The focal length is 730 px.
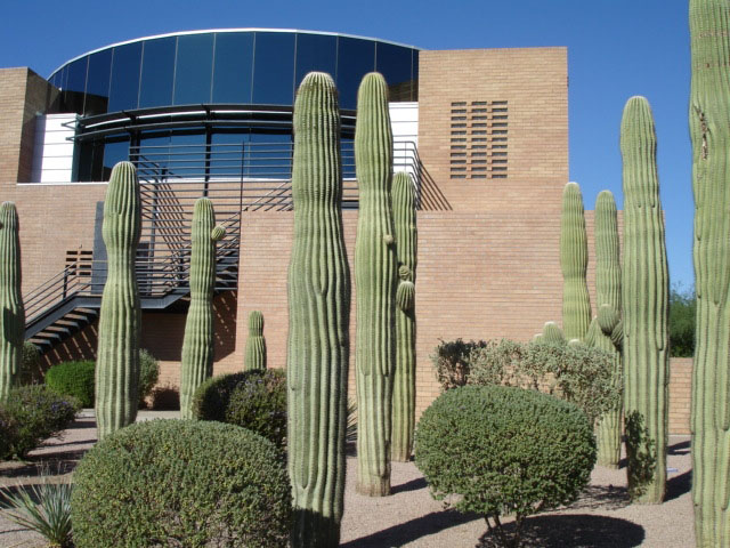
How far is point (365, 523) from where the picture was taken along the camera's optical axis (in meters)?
7.12

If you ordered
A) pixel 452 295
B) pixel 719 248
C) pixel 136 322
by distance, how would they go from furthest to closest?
1. pixel 452 295
2. pixel 136 322
3. pixel 719 248

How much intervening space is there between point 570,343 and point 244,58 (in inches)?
705

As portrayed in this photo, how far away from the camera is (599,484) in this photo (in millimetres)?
8914

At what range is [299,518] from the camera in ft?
18.4

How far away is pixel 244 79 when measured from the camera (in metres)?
24.1

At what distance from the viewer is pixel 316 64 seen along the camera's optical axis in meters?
24.5

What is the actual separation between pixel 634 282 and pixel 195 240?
7.12m

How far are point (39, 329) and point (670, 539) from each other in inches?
659

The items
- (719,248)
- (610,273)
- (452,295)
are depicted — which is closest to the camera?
(719,248)

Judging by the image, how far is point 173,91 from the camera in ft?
79.4

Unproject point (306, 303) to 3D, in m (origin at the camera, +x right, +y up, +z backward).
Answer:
(-0.47, -0.23, -5.83)

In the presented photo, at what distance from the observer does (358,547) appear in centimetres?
634

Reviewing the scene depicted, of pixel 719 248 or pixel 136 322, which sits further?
pixel 136 322

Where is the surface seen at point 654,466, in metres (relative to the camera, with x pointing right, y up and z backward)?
(3.07, -2.04, -7.75)

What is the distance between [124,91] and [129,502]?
22.9m

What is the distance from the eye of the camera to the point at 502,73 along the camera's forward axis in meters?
19.1

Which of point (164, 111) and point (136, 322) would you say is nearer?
point (136, 322)

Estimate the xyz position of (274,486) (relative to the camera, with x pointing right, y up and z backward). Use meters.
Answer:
(-0.59, -1.38, -4.74)

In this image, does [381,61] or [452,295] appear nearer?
[452,295]

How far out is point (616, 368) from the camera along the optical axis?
9234 mm

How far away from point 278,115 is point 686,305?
17951 millimetres

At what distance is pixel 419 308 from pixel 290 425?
9956 millimetres
